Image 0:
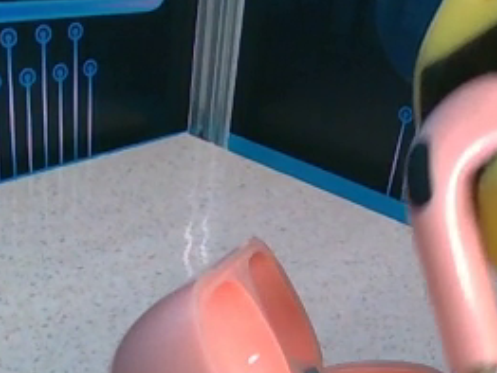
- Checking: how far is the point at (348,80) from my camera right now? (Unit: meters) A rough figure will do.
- Roughly 0.83 meters.
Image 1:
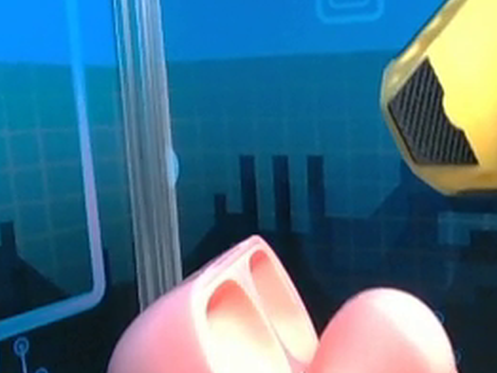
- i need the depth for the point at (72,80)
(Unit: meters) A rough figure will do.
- Roughly 0.83 meters.
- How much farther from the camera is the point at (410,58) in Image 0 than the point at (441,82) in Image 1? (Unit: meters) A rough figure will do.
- 0.64 meters.
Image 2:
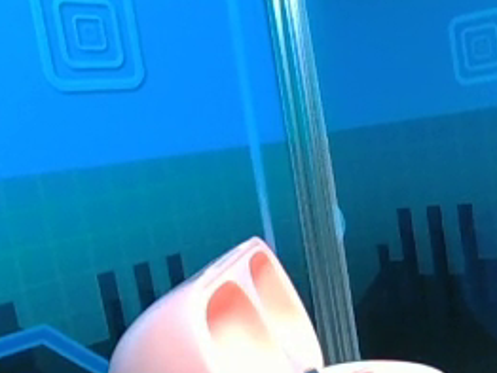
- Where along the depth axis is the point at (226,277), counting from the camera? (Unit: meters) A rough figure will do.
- Roughly 0.08 meters.
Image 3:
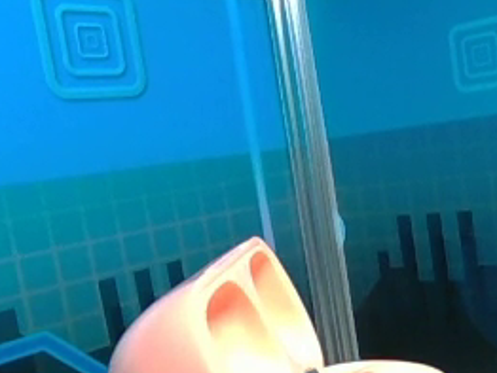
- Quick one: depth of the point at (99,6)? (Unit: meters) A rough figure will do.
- Roughly 0.81 meters.
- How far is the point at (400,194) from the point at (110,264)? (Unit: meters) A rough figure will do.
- Roughly 0.35 meters.
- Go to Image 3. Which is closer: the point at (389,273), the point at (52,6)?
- The point at (52,6).
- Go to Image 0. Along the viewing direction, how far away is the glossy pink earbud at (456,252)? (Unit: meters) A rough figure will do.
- Roughly 0.07 meters.
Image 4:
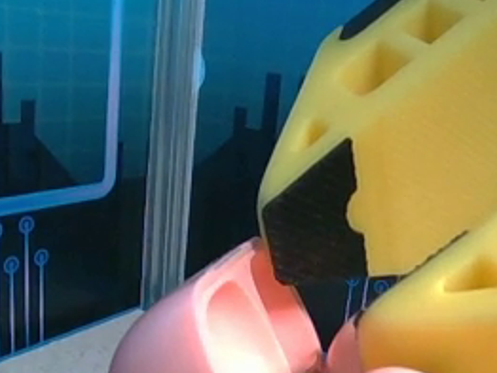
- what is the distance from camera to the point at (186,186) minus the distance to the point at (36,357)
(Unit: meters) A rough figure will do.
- Roughly 0.14 meters.
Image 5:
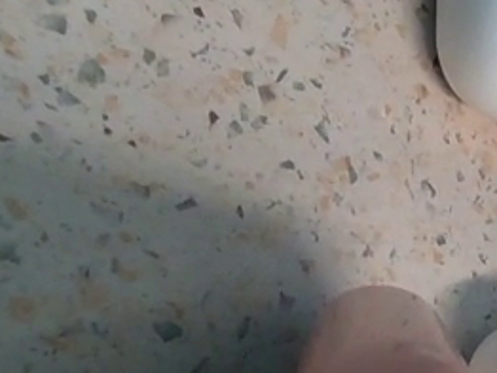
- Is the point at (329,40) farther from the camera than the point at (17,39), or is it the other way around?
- The point at (329,40).
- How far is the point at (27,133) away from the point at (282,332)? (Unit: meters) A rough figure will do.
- Roughly 0.05 meters.
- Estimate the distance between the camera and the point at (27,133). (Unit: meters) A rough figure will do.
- Roughly 0.09 meters.
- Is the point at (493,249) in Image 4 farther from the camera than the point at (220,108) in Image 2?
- No.
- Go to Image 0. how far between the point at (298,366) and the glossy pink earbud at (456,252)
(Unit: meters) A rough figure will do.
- Roughly 0.03 meters.
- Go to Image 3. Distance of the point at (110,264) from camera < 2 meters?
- Yes.
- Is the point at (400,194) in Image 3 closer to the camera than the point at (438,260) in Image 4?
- No.
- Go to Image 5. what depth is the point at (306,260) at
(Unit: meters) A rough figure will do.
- Roughly 0.12 meters.
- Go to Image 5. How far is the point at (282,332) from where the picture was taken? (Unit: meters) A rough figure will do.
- Roughly 0.11 meters.
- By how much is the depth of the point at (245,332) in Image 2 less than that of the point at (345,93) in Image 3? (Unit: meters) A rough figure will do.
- 0.86 meters.
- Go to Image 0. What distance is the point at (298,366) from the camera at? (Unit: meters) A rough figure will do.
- Roughly 0.09 meters.
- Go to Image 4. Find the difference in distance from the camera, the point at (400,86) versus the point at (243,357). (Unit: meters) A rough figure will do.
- Roughly 0.03 meters.
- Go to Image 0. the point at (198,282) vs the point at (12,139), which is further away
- The point at (12,139).
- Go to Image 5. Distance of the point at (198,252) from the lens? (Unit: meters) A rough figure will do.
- Roughly 0.11 meters.
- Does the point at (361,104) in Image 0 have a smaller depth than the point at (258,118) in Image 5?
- No.
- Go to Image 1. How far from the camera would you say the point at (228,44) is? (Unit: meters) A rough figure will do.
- Roughly 0.84 meters.
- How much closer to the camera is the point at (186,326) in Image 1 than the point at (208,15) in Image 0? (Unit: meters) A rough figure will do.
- 0.83 meters.
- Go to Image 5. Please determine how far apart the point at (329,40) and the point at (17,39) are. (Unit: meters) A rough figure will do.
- Roughly 0.05 meters.
